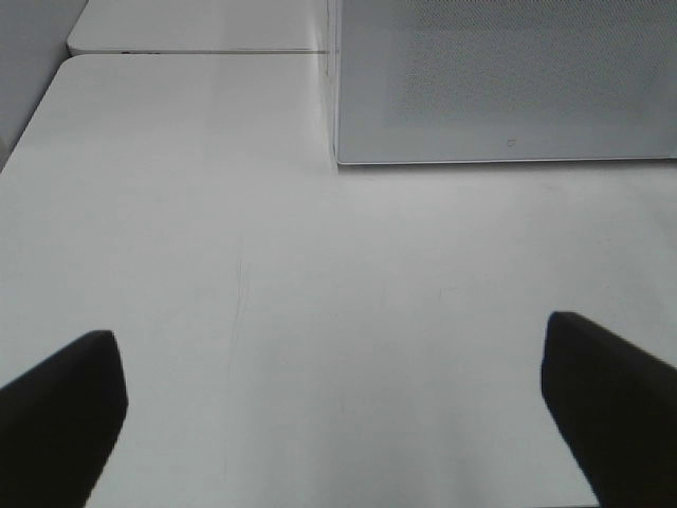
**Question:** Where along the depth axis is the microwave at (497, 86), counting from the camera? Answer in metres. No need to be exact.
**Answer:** 0.46 m

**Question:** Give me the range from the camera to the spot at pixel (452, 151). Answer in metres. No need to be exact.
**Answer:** 0.52 m

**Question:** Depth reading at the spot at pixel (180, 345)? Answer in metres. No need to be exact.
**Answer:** 0.40 m

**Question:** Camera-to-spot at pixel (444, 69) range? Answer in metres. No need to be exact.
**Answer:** 0.45 m

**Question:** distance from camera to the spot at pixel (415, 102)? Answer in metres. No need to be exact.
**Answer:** 0.47 m

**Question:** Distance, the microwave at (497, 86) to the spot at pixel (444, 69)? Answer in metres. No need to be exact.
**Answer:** 0.05 m

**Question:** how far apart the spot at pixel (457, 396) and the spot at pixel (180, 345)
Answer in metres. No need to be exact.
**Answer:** 0.21 m

